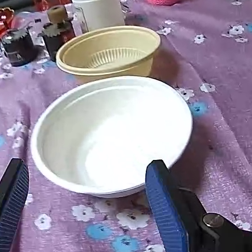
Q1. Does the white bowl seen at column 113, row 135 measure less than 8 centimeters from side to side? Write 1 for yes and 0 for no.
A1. 0

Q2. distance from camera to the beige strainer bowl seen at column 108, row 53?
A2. 44.5 centimeters

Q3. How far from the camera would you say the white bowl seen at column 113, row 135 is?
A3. 30.7 centimeters

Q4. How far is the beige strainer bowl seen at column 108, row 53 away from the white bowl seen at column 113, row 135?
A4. 17.6 centimeters

